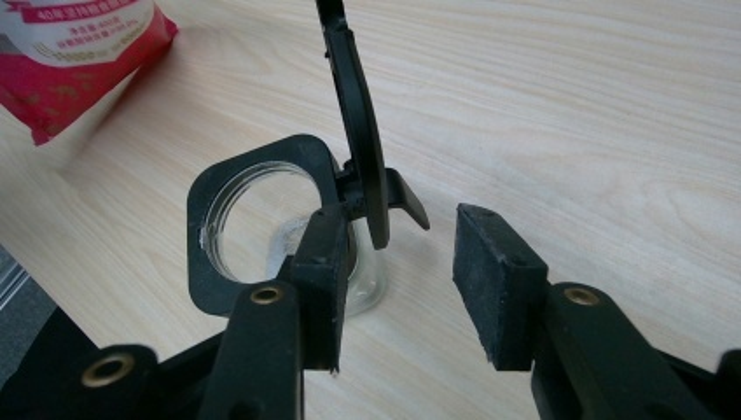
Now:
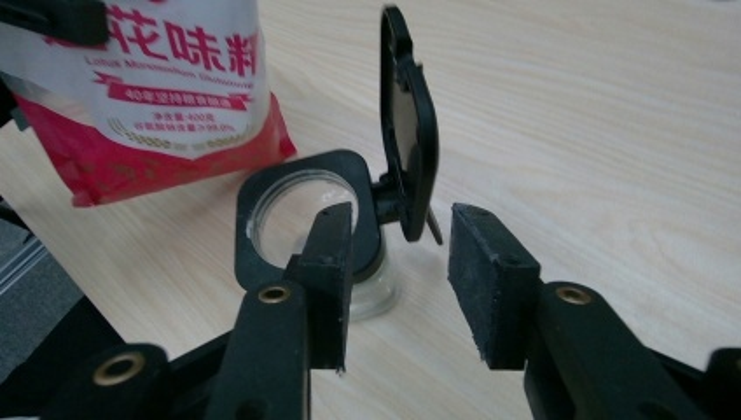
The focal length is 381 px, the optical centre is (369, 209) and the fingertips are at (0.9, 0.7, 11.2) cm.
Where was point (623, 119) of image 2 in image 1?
[631, 62]
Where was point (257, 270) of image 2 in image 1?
[212, 286]
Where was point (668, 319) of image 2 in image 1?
[689, 294]
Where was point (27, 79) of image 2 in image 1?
out of view
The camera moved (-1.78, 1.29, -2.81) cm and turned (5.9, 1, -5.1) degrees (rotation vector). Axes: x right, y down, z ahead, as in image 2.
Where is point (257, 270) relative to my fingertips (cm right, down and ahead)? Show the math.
Same point in image 1: (212, 286)
Lens distortion: small
Without the rotation = (212, 286) rotated by (-5.9, -1, 5.1) degrees = (192, 313)
Disparity in x = 192 - 257 = -65 px
Pixels from centre = 192 - 369 = -177 px
Depth = (focal length * move right - pixels from centre * move ahead) / disparity = (381 * (-1.78) - (-177) * (-2.81)) / (-65) = (-678.18 - 497.37) / (-65) = -1175.55 / (-65) = 18.1 cm
Right of the camera = (x - centre x) * depth / focal length = (257 - 369) * 18.1 / 381 = -5.3 cm
Down from the camera = (y - centre y) * depth / focal length = (270 - 209) * 18.1 / 381 = 2.9 cm
Offset = (right, down, depth) - fingertips = (-5.3, 2.9, 18.1) - (0.9, 0.7, 11.2) = (-6.2, 2.2, 6.9) cm
Between the fingers? no
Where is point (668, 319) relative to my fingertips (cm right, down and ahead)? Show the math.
Same point in image 1: (689, 294)
Lens distortion: small
Without the rotation = (689, 294) rotated by (-5.9, -1, 5.1) degrees = (677, 363)
Disparity in y = 363 - 319 = 44 px
Pixels from centre = 363 - 209 = 154 px
Depth = (focal length * move down - pixels from centre * move ahead) / disparity = (381 * 1.29 - 154 * (-2.81)) / 44 = (491.49 - (-432.74)) / 44 = 924.23 / 44 = 21.0 cm
Right of the camera = (x - centre x) * depth / focal length = (668 - 369) * 21.0 / 381 = 16.5 cm
Down from the camera = (y - centre y) * depth / focal length = (319 - 209) * 21.0 / 381 = 6.1 cm
Offset = (right, down, depth) - fingertips = (16.5, 6.1, 21.0) - (0.9, 0.7, 11.2) = (15.6, 5.4, 9.8) cm
Between the fingers? no
